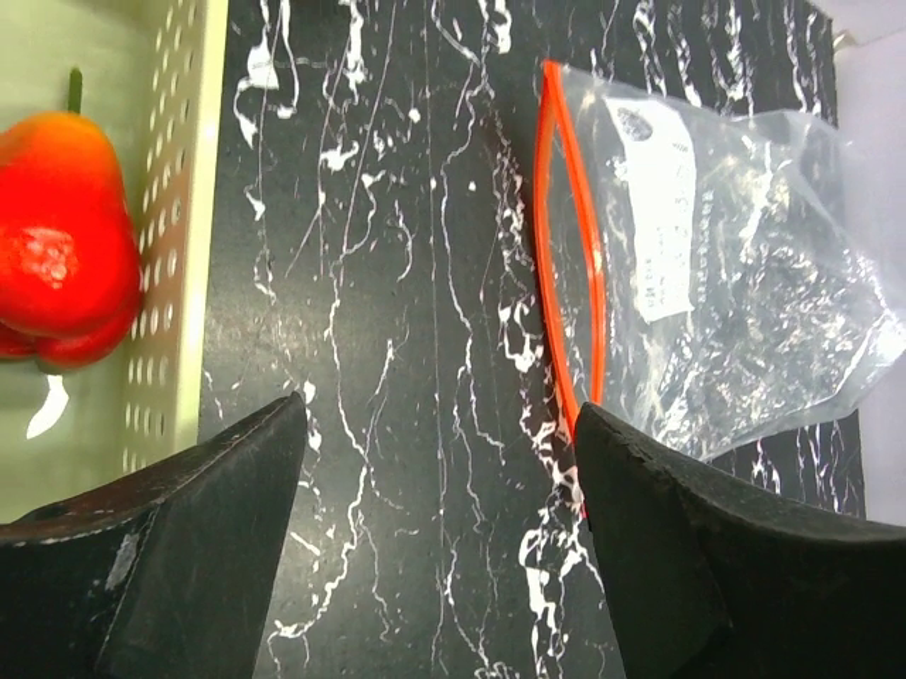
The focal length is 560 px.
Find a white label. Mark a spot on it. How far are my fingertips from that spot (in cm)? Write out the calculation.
Where the fingertips would meet: at (436, 413), depth ≈ 14.9 cm
White label: at (653, 130), depth ≈ 31.9 cm
Forward = object depth - fingertip depth = 31.9 - 14.9 = 17.0 cm
Right of the fingertips ≈ 12.3 cm
Down from the fingertips ≈ -14.2 cm
Distance = √(forward² + right² + down²) = √(17.0² + 12.3² + (-14.2)²) = 25.3 cm
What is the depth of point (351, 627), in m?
0.251
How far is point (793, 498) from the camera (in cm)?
51.7
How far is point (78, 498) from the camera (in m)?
0.081
